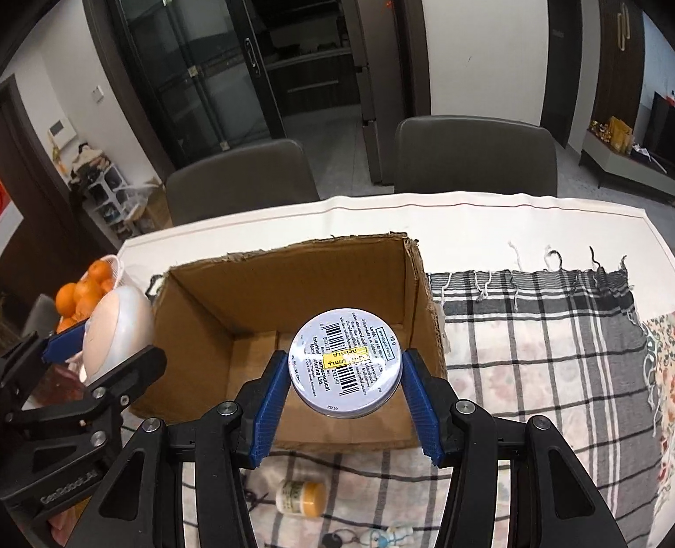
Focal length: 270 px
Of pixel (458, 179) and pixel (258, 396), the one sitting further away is pixel (458, 179).
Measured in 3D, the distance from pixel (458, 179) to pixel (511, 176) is 12.1 cm.
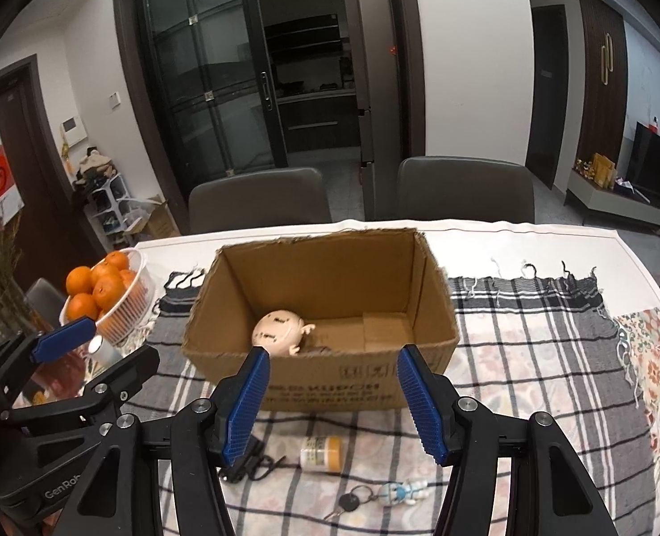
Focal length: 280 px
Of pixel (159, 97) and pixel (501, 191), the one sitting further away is pixel (159, 97).
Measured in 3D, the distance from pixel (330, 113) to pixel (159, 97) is 207.3 cm.
